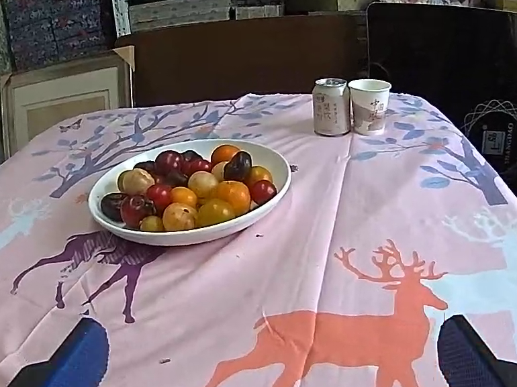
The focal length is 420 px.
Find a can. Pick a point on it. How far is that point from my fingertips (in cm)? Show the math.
Where the fingertips would meet: pixel (278, 319), depth ~ 12.9 cm
Can: pixel (330, 91), depth ~ 66.3 cm
Ahead = object depth - fingertip depth = 66.3 - 12.9 = 53.4 cm
Right of the fingertips ~ 9.0 cm
Down from the fingertips ~ -22.5 cm
Distance = sqrt(ahead**2 + right**2 + down**2) = sqrt(53.4**2 + 9.0**2 + (-22.5)**2) = 58.6 cm
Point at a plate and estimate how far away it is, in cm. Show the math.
Position in the image: (262, 155)
Edge pixels: (89, 208), (291, 177)
Size in the image = sqrt((291 - 89)**2 + (208 - 177)**2) = 204 px
Real size ~ 25.0 cm
Depth = focal length * real size / size in the image = 420 * 25.0 / 204 = 51.5 cm
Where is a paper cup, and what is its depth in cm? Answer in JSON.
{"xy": [366, 91], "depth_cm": 64.3}
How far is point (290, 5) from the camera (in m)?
1.474
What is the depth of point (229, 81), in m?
1.451
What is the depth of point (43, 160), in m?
0.698
